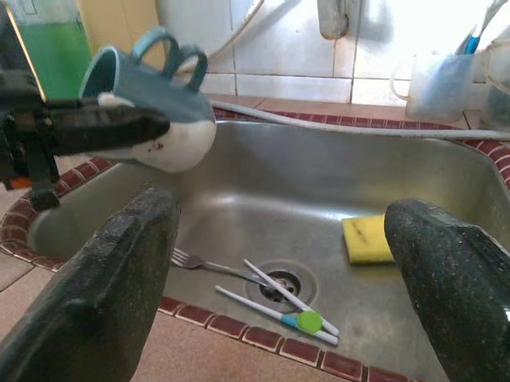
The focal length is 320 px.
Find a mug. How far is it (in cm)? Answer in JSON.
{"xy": [117, 73], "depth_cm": 21.2}
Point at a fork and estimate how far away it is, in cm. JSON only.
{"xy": [185, 260], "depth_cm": 44.1}
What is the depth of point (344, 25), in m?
0.402
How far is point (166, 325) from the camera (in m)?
0.169
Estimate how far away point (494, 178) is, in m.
0.308
